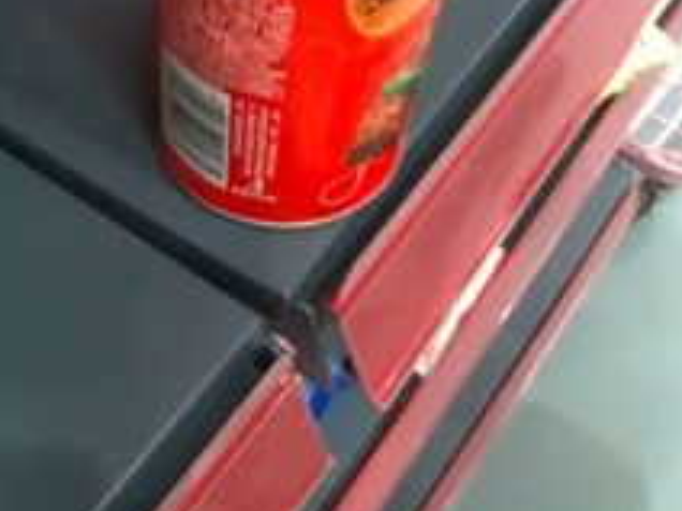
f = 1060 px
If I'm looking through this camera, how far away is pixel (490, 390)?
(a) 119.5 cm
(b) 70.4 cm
a
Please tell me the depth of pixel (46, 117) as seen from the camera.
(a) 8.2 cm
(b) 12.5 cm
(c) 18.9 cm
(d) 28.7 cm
d
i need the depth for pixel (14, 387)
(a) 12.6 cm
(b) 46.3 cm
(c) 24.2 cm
c
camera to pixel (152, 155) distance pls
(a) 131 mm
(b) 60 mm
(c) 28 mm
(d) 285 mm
d
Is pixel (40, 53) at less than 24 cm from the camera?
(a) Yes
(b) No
b
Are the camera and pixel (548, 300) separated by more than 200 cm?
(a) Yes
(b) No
b
